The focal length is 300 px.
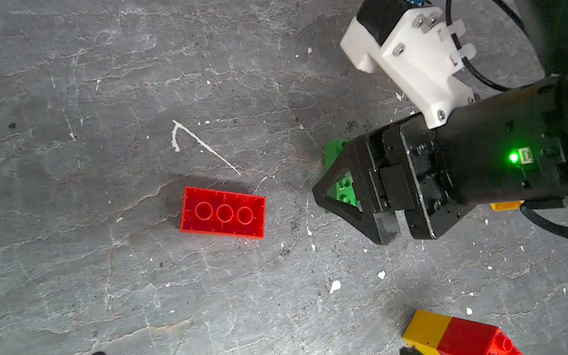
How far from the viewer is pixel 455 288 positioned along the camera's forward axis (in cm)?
32.5

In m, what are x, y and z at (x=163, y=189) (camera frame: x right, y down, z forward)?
(-0.096, 0.009, 0.232)

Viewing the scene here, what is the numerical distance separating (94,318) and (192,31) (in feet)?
0.76

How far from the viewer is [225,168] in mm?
256

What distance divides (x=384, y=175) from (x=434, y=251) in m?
0.18

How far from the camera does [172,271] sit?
0.22 m

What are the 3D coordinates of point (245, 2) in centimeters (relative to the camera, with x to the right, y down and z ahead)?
(-3.8, -15.6, 29.9)

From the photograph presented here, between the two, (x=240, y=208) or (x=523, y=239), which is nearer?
(x=240, y=208)

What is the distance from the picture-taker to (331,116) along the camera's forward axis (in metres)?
0.31

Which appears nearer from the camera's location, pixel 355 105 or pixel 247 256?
pixel 247 256

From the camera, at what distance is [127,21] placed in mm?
250

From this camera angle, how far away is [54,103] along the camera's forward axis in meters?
0.21

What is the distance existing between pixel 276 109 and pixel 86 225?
18.3 centimetres

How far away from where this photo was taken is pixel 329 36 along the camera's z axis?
33.0 centimetres

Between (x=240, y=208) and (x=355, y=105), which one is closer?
(x=240, y=208)

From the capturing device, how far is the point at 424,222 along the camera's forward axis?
17.7 cm

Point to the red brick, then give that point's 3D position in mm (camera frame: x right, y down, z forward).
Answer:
(222,214), at (-48, 27, 229)

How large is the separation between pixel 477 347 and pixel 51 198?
329mm
